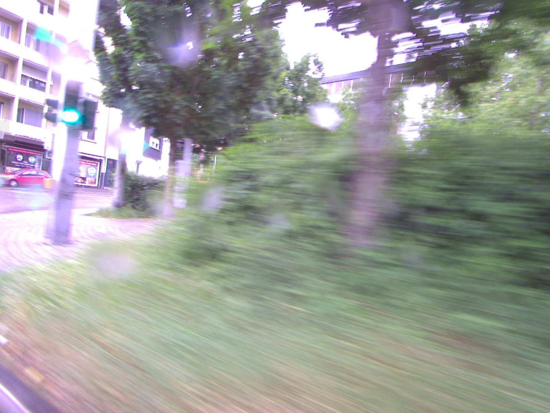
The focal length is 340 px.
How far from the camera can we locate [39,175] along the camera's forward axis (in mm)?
28753

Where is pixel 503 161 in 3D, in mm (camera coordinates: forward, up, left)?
(3001, 395, -2084)

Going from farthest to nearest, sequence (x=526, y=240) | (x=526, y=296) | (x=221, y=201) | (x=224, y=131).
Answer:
(x=224, y=131)
(x=221, y=201)
(x=526, y=240)
(x=526, y=296)

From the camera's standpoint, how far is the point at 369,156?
113 inches

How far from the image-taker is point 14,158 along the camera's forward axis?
34.3m

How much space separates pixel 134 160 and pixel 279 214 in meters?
39.7

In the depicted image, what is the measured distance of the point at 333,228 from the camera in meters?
2.78

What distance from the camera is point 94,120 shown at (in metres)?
6.81

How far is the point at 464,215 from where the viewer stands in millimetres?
2990

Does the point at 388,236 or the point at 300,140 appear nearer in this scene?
the point at 388,236

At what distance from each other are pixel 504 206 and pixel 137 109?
9940mm

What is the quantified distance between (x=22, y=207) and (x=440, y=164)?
16326mm

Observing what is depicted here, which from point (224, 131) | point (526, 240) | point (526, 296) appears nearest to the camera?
point (526, 296)

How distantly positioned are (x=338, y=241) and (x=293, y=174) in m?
0.87

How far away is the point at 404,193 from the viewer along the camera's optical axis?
3160 mm

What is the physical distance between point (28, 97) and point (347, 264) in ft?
113

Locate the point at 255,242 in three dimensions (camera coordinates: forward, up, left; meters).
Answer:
(3.14, -0.32, 0.17)

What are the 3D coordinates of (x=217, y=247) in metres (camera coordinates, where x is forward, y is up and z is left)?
(3.30, -0.38, 0.55)

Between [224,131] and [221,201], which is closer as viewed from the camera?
[221,201]

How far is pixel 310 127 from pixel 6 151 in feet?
111

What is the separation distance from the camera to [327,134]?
3.77 m

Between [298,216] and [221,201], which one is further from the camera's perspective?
[221,201]

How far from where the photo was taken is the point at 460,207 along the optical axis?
3042 mm
